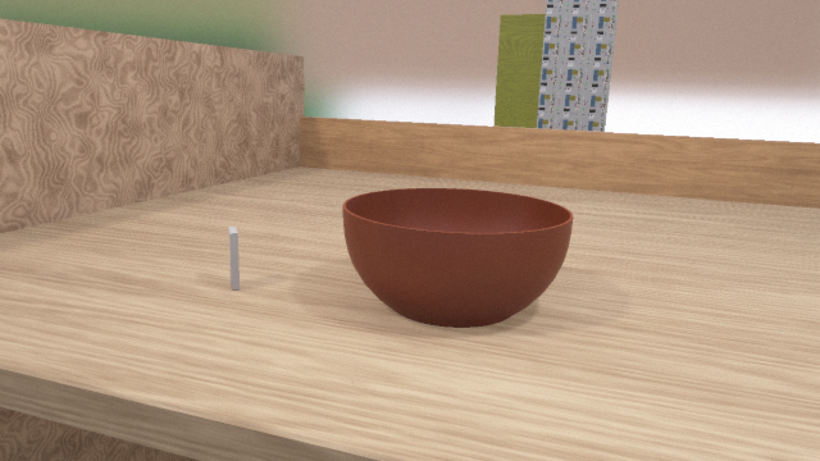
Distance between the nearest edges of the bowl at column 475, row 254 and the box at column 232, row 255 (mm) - 89 mm
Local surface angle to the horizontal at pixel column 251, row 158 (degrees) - 90°
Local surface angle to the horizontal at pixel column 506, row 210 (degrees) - 86°
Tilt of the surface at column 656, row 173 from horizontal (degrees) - 90°
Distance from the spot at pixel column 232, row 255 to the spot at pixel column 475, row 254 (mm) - 214 mm
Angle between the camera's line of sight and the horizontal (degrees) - 13°
